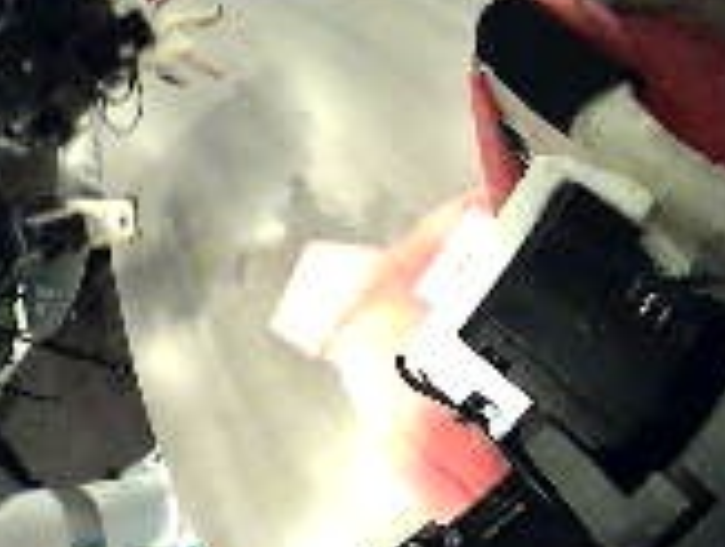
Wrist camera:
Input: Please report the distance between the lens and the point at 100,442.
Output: 114.6 centimetres.
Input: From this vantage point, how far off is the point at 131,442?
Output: 110.3 centimetres.
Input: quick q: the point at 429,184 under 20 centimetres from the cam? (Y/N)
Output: N.
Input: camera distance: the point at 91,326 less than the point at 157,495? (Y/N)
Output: N.
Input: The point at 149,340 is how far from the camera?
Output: 30.5 centimetres.
